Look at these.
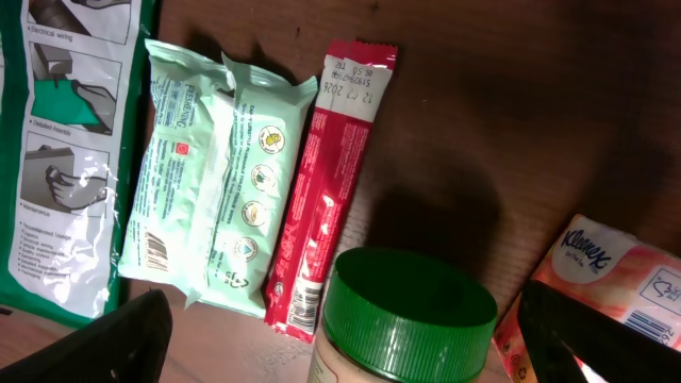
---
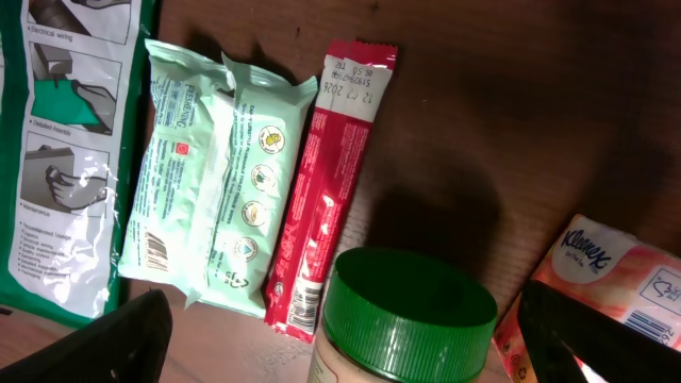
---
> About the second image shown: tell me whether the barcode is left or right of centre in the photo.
left
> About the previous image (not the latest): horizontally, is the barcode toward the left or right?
left
